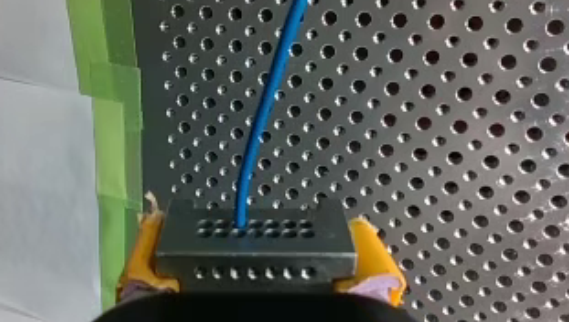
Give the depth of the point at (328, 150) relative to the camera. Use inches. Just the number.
14
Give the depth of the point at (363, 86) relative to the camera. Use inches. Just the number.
14
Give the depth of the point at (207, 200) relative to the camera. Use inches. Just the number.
16
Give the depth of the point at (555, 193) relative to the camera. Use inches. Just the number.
13
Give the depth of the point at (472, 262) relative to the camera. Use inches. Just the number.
14
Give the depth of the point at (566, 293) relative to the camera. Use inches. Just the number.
14
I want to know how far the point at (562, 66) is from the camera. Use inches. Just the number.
12
